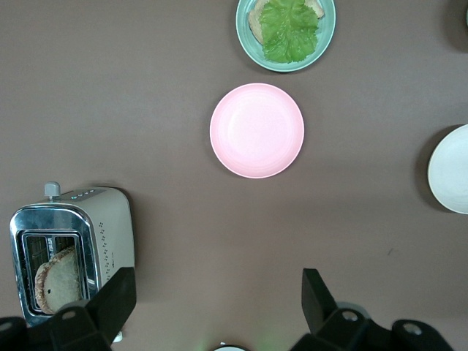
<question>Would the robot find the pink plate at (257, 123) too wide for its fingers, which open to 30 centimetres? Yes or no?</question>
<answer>No.</answer>
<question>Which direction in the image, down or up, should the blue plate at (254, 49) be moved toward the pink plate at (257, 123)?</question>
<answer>Down.</answer>
